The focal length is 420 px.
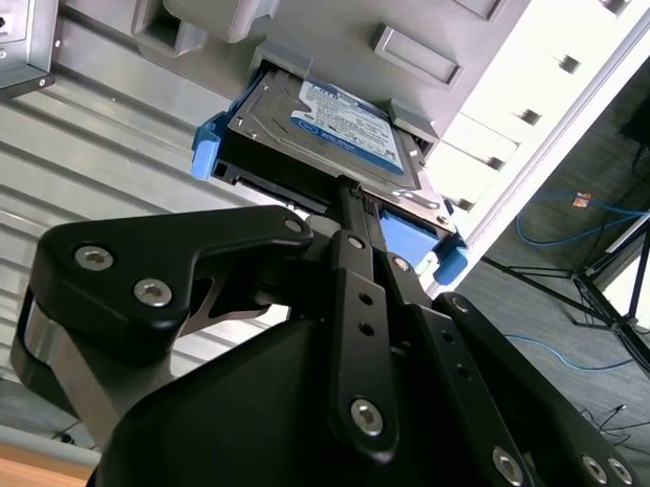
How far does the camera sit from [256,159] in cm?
15.7

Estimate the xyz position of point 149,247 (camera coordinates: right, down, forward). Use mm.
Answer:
(-35, 1, 82)

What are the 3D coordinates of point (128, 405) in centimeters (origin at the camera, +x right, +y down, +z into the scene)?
(-3.1, 2.6, 6.5)

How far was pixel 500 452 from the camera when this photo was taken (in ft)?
0.22

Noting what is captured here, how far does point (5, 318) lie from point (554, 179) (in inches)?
51.65

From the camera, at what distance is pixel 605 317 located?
1.06m

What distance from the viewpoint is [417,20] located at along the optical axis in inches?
10.20

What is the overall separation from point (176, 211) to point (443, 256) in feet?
0.82

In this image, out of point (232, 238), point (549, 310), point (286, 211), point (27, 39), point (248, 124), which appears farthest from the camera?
point (549, 310)

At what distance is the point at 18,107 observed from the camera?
0.999 ft

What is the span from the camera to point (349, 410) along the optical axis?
0.06m

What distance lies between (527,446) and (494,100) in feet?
0.86

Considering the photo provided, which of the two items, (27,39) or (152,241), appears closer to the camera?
(152,241)

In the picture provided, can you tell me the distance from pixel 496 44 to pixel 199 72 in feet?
0.65

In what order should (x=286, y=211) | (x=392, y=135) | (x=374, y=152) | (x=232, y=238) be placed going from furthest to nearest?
(x=392, y=135) > (x=374, y=152) > (x=286, y=211) > (x=232, y=238)

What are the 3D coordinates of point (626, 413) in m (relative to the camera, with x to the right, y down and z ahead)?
(1.246, 0.702, 1.714)

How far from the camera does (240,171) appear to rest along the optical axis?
0.16 m

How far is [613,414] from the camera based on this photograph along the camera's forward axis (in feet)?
5.64

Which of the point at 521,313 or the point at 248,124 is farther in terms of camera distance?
the point at 521,313

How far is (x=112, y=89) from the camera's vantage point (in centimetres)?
29.6

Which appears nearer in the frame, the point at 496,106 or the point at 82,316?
the point at 82,316

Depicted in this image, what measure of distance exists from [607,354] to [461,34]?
1700 millimetres

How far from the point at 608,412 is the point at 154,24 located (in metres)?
2.12
